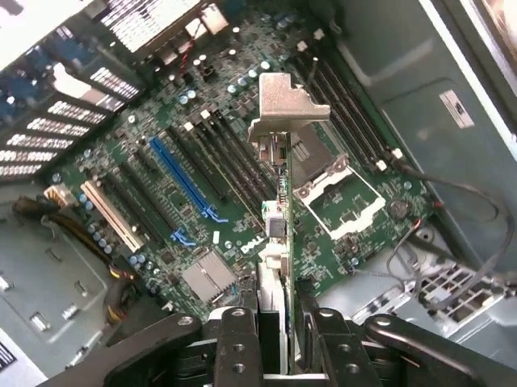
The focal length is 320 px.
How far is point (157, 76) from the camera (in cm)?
32.0
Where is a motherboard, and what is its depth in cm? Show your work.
Pixel: (173, 189)
Endpoints: (159, 68), (326, 289)
Size in pixels = sqrt((326 - 159)^2 + (289 - 68)^2) = 277 px
Real size: about 29.4 cm
Depth = focal length * real size / size in pixels = 320 * 29.4 / 277 = 34.0 cm
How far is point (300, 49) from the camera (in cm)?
30.6
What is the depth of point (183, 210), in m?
0.34
